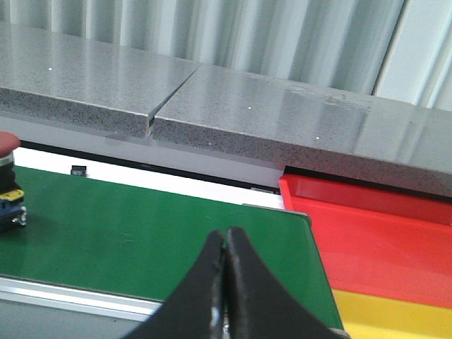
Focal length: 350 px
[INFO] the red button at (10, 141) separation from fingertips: 21.7 cm.
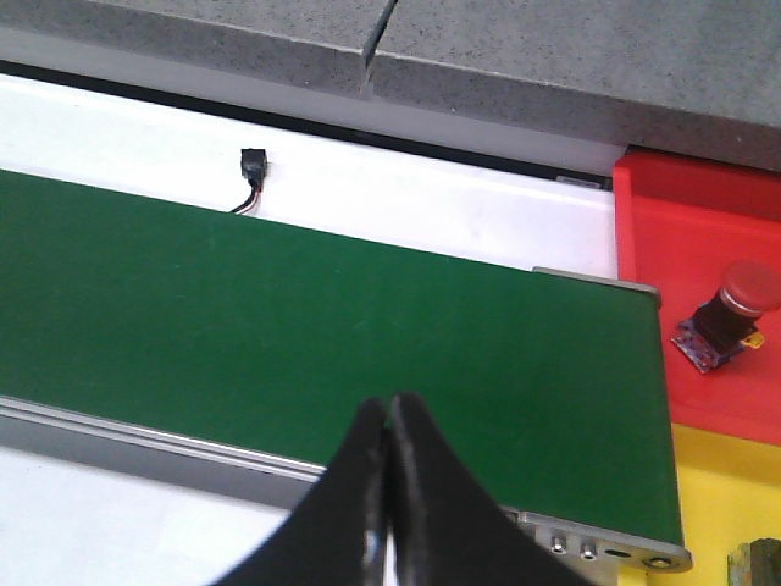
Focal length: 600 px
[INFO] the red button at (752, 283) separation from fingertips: 33.3 cm.
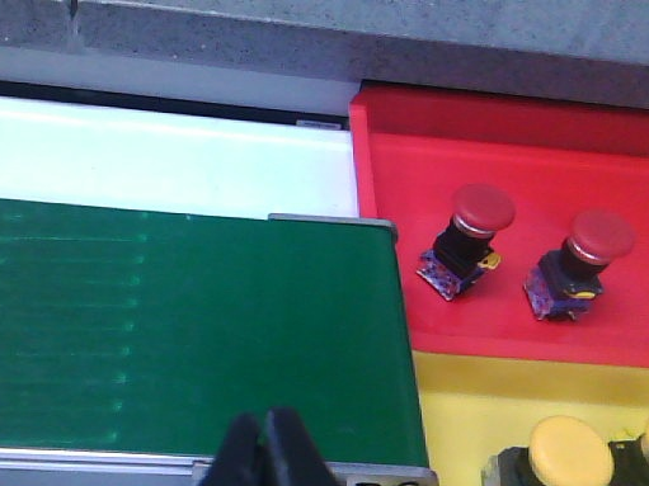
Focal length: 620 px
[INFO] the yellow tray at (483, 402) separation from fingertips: 30.3 cm.
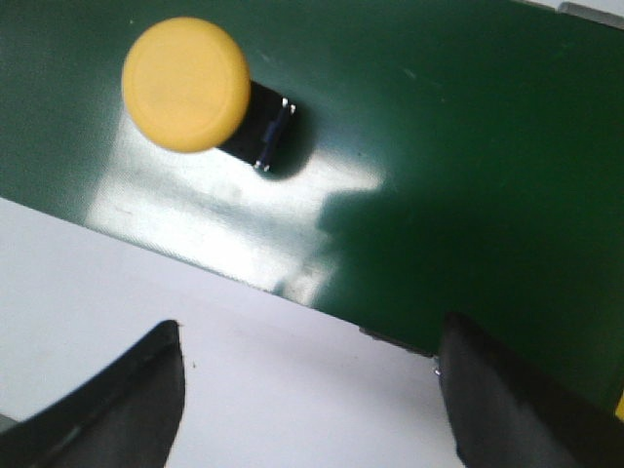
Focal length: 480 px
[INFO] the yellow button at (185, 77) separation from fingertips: 8.3 cm.
